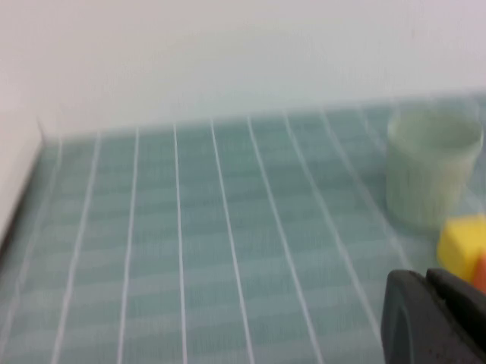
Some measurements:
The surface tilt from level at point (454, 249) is 90 deg.
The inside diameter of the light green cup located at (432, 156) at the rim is 7.3 cm.
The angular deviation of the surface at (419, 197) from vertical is 7 deg.
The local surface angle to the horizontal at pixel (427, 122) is 74 deg.
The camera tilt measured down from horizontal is 36 deg.
